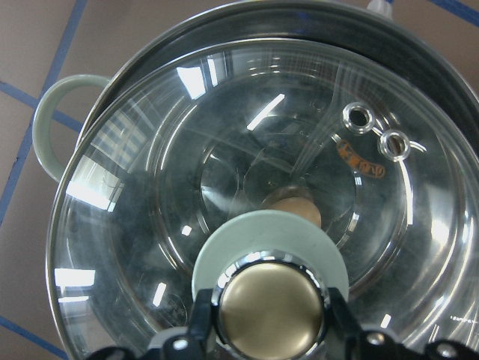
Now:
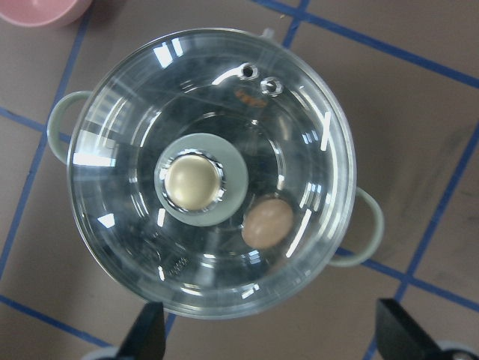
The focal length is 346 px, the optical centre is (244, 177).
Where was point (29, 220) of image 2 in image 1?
[15, 218]
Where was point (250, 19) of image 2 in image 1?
out of view
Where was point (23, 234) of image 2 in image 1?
[7, 233]
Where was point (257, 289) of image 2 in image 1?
out of view
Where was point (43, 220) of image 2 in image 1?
[33, 220]
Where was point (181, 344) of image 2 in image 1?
out of view
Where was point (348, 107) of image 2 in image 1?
hidden
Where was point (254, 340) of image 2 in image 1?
out of view
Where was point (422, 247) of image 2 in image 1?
out of view
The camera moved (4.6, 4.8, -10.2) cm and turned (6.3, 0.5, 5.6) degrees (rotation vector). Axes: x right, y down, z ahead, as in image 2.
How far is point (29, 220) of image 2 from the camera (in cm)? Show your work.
In image 1: (15, 218)
Lens distortion: small
Without the rotation = (15, 218) rotated by (-6.3, -0.5, -5.6) degrees = (12, 281)
Shift in y = 281 - 220 = 61 px
Pixels from centre = 281 - 177 = 104 px
Depth = (focal length * move down - pixels from centre * move ahead) / shift = (346 * 4.8 - 104 * (-10.2)) / 61 = (1660.8 - (-1060.8)) / 61 = 2721.6 / 61 = 44.6 cm
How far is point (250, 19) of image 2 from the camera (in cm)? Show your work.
In image 1: out of view, so can't triangulate
Depth: about 40.2 cm
